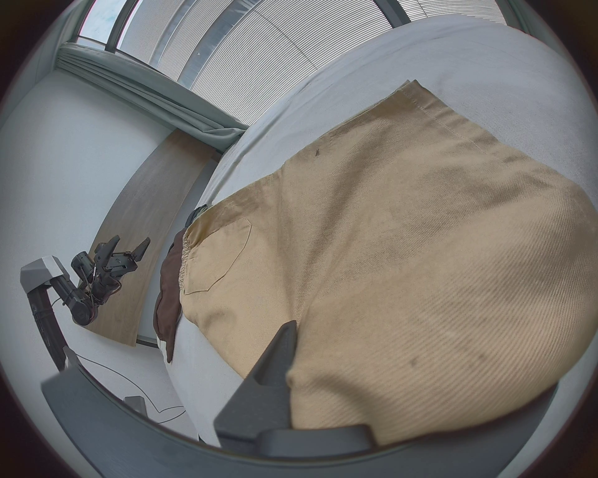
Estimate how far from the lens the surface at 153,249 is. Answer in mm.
It's 714mm away.
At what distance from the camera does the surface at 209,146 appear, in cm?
About 113.4cm from the camera.
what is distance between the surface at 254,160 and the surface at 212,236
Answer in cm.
Straight line: 24.4cm.
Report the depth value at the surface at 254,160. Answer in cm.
It's 40.1cm away.
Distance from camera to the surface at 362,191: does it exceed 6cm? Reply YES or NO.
YES
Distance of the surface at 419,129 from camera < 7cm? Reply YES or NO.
NO
